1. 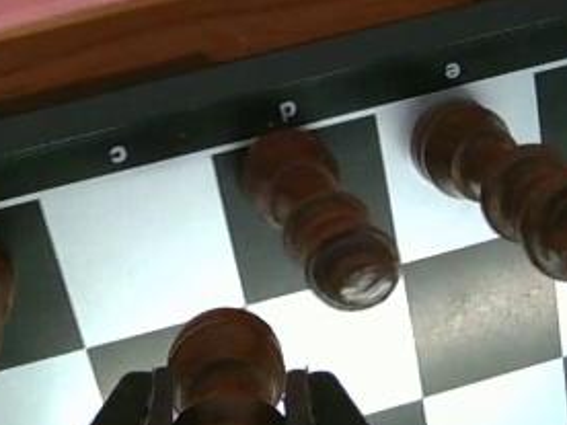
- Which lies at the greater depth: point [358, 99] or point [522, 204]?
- point [358, 99]
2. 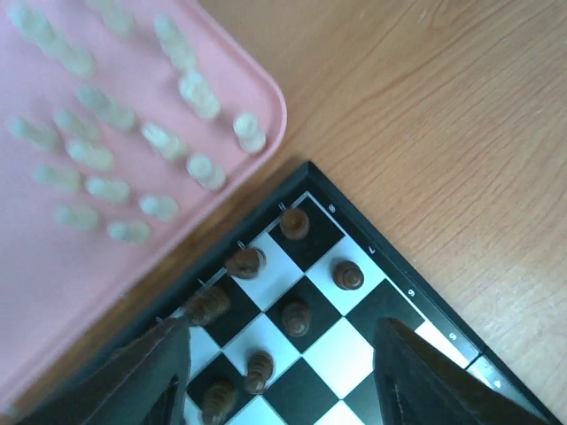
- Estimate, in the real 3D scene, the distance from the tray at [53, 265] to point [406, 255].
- 0.220 meters
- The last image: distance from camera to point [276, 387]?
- 0.189 meters
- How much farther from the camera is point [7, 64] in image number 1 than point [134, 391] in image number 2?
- 0.084 meters
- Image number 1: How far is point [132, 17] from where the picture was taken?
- 0.149 meters
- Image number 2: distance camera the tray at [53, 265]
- 0.218 meters
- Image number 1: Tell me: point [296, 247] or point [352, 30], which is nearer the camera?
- point [296, 247]
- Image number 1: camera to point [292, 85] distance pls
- 0.144 meters
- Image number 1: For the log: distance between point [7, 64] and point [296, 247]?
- 0.071 meters
